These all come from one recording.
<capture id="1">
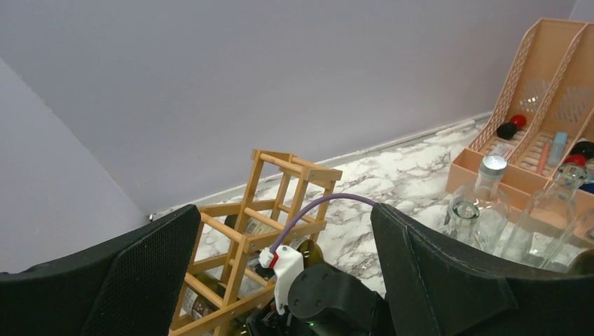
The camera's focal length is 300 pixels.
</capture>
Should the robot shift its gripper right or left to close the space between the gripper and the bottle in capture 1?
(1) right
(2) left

(1)

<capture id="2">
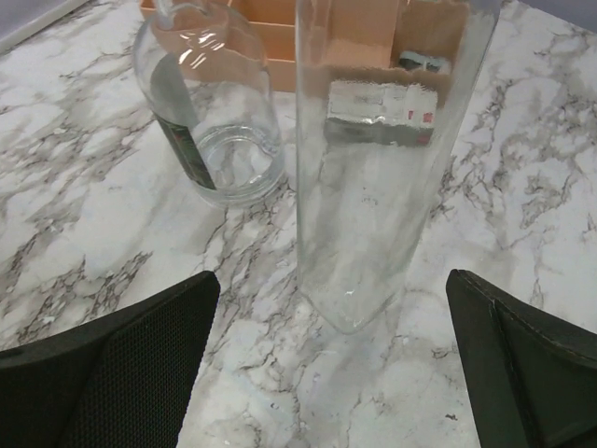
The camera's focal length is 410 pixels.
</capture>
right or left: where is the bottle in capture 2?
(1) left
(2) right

(1)

